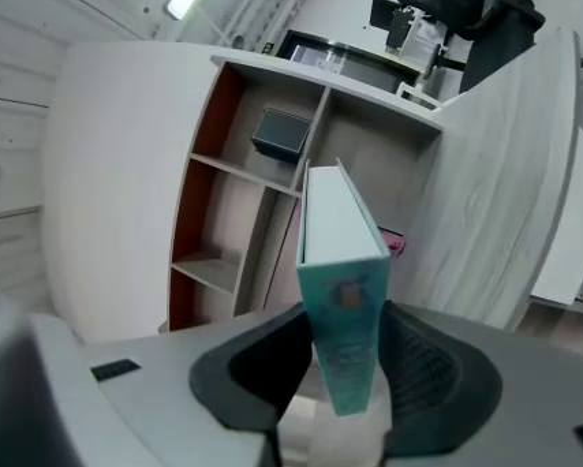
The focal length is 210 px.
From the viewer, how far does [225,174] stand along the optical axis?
62.2 cm

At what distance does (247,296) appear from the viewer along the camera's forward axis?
675mm

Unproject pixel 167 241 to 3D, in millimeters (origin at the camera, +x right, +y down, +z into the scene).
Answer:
(-449, 35, 736)

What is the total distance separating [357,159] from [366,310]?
501 mm

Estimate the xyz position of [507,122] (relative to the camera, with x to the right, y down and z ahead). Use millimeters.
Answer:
(254, -131, 139)

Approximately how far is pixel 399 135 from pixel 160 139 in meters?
0.778

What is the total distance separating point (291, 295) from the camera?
2.187 ft

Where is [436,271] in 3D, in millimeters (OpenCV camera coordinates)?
(199, 60, 246)

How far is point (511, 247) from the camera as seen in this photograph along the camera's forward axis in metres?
0.122

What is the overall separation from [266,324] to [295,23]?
415.0cm

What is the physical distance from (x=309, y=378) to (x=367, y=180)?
2.278 ft

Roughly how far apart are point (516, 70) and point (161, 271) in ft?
3.568

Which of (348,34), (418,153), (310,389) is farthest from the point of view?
(348,34)

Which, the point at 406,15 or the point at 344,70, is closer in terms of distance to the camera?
the point at 406,15

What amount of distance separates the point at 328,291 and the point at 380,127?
0.536m

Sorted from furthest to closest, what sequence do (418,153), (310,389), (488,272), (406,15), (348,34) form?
(348,34) > (406,15) > (310,389) > (418,153) > (488,272)

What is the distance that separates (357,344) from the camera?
0.111 metres

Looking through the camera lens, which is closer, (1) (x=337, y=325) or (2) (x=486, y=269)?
(1) (x=337, y=325)

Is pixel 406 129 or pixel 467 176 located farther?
pixel 406 129

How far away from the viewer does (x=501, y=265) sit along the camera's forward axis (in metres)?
0.128

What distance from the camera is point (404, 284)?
0.335 metres

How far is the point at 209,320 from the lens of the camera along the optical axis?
78.6cm

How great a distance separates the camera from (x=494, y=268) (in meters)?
0.137
